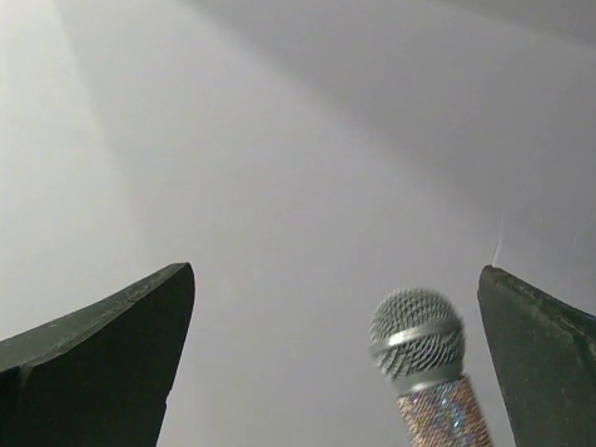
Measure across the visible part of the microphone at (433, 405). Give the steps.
Physical size ≈ 3.7 cm
Opposite edges: (402, 415), (475, 394)
Apparent size = √((475 - 402)² + (415 - 394)²) = 76 px
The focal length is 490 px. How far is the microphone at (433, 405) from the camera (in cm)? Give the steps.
Distance = focal length × physical size / apparent size = 490 × 3.7 / 76 = 23.9 cm
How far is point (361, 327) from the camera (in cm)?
45.2
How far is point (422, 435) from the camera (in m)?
0.23
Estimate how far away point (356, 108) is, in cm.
53.3
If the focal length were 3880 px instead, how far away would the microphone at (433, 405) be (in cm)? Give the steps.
Distance = focal length × physical size / apparent size = 3880 × 3.7 / 76 = 188.9 cm
